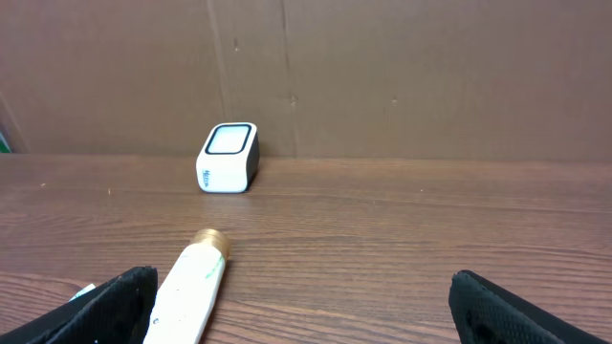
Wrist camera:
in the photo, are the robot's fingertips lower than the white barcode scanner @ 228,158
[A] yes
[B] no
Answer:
A
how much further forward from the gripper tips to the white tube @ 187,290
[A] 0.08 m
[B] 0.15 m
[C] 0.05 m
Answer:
B
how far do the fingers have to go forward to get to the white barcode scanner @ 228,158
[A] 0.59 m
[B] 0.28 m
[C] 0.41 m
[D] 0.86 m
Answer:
C
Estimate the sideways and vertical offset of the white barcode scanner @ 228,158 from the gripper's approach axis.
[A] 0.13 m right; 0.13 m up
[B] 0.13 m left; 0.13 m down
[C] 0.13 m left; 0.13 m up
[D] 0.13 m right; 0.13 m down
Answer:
B
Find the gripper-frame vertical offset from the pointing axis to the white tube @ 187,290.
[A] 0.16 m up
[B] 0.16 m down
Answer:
B
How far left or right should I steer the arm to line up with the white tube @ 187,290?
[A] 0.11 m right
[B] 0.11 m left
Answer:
B
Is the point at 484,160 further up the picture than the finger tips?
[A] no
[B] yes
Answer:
B
